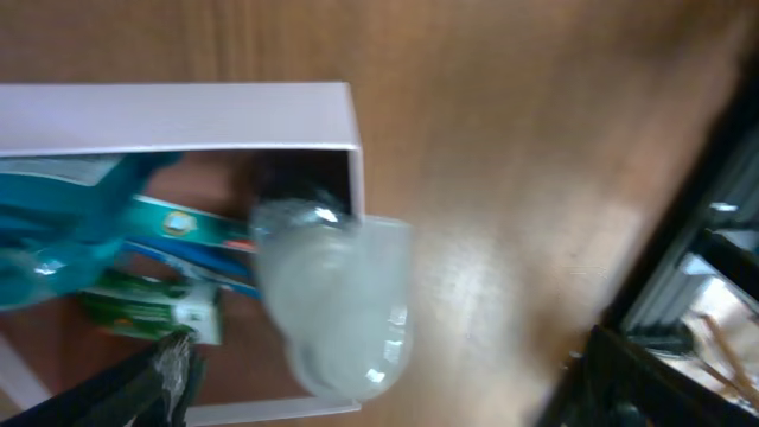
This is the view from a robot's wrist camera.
Operator: If the camera moved only as far as the green packet @ <159, 218> is away, would it still fall short of the blue bottle @ <67, 193>?
Options: yes | no
Robot: no
Operator: If the photo were mistakenly rotated 180 degrees and then flipped left-to-right, which side of centre would the green packet @ <159, 218> be on, right or left?
Options: right | left
Robot: left
Operator: Assuming the blue bottle @ <67, 193> and the green packet @ <159, 218> were identical in real size, which would cover more pixels, the blue bottle @ <67, 193> or the green packet @ <159, 218>?
Options: the green packet | the blue bottle
Robot: the blue bottle
